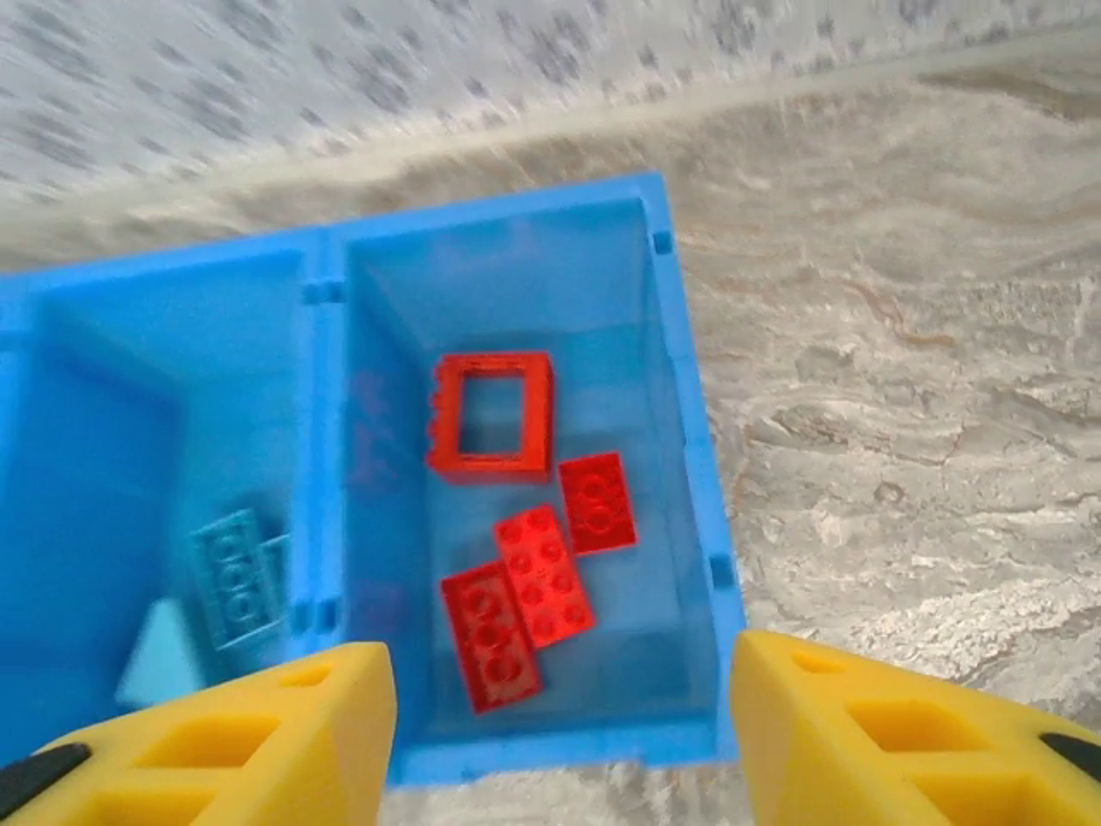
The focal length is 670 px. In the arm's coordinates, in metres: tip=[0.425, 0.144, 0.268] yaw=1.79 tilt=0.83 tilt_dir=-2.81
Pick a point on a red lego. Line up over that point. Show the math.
Red lego: pixel (534, 546)
Going straight down, the gripper lands at: (624, 678)
Gap right in the image ≈ -0.040 m
Gap up in the image ≈ 0.062 m
Image right, in the arm's axes = (cos(yaw), sin(yaw)) = (cos(1.79), sin(1.79)) = (-0.217, 0.976)
Image up, in the arm's axes = (-sin(yaw), cos(yaw)) = (-0.976, -0.217)
Move = gap right × image right + gap up × image up = -0.040 × (-0.217, 0.976) + 0.062 × (-0.976, -0.217) = (-0.052, -0.052) m
New position = tip + move = (0.425, 0.144) + (-0.052, -0.052) = (0.373, 0.092) m
Length of the move = √((-0.052)² + (-0.052)²) = 0.074 m
Lined up before moving (within 0.02 m)? 0.074 ≥ 0.02, so no
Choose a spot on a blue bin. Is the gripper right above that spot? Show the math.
Blue bin: pixel (184, 388)
Going straight down, the gripper lands at: (624, 678)
Gap right in the image ≈ -0.252 m
Gap up in the image ≈ 0.165 m
Image right, in the arm's axes = (cos(yaw), sin(yaw)) = (cos(1.79), sin(1.79)) = (-0.217, 0.976)
Image up, in the arm's axes = (-sin(yaw), cos(yaw)) = (-0.976, -0.217)
Move = gap right × image right + gap up × image up = -0.252 × (-0.217, 0.976) + 0.165 × (-0.976, -0.217) = (-0.106, -0.282) m
New position = tip + move = (0.425, 0.144) + (-0.106, -0.282) = (0.319, -0.138) m
Length of the move = √((-0.106)² + (-0.282)²) = 0.301 m
Lined up (within 0.02 m)? 0.301 ≥ 0.02, so no
